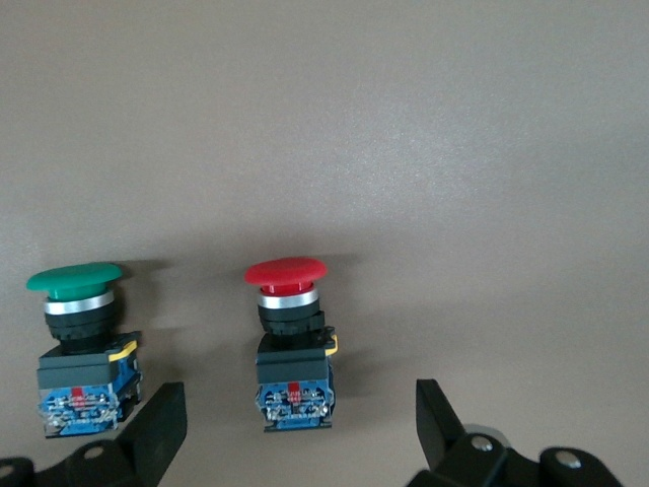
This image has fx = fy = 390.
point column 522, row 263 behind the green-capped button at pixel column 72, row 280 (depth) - 2.9 cm.
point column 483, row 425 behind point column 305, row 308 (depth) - 3.2 cm.
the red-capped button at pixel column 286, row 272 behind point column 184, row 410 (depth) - 3.0 cm.
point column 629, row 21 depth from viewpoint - 19.5 cm.
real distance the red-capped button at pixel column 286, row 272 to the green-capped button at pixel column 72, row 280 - 9.8 cm.
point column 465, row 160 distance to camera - 20.1 cm.
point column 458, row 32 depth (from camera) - 19.4 cm.
